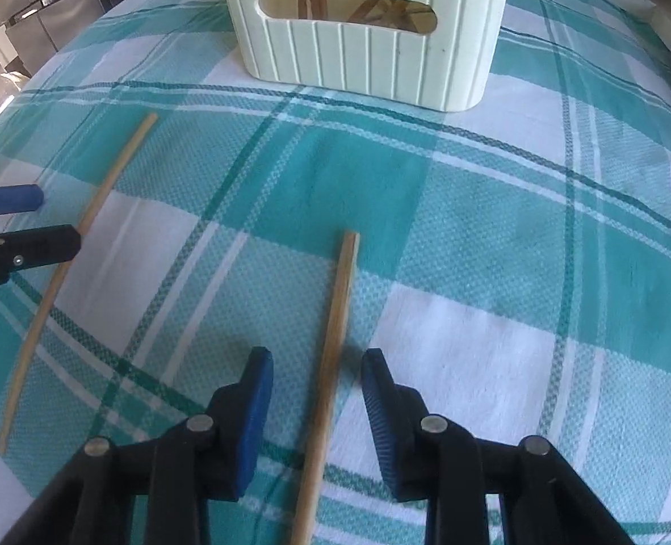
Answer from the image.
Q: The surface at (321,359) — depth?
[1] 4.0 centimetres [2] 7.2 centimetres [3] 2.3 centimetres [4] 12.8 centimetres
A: 4
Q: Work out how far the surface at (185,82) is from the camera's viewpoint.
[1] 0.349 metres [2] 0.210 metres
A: 2
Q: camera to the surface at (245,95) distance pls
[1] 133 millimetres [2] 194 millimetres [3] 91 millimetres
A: 2
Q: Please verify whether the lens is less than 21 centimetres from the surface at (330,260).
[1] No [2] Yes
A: 2
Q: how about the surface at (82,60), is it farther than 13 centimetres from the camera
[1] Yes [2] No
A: 1
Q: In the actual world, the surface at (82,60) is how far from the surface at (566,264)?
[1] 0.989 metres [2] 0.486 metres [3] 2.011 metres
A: 2
